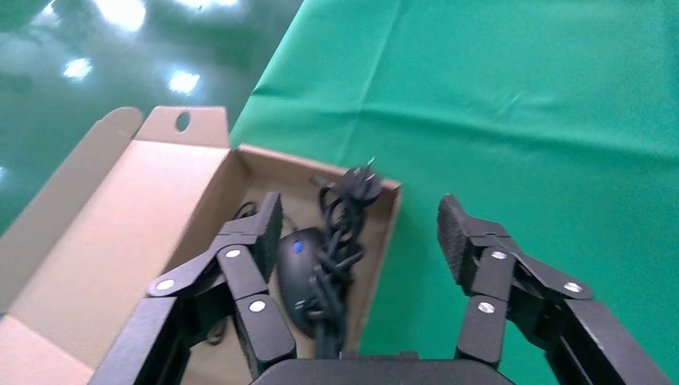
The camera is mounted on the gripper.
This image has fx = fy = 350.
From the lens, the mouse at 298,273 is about 29.4 centimetres away.
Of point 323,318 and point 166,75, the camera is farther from point 166,75.
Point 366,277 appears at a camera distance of 31.9 centimetres.
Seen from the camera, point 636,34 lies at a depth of 42.4 centimetres.
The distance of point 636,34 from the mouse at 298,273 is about 49.5 centimetres.
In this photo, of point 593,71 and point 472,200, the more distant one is point 593,71.
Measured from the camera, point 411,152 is 38.5 centimetres away.
